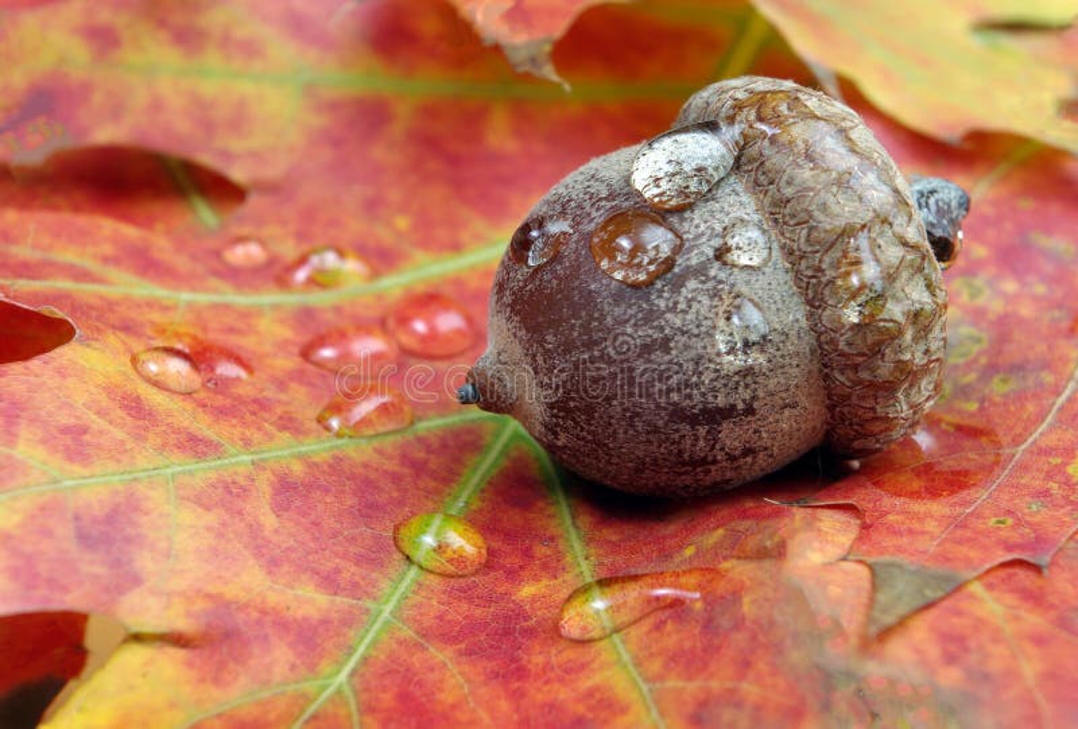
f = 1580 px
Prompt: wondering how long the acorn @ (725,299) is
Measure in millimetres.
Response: 23

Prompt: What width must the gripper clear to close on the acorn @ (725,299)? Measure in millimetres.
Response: 15

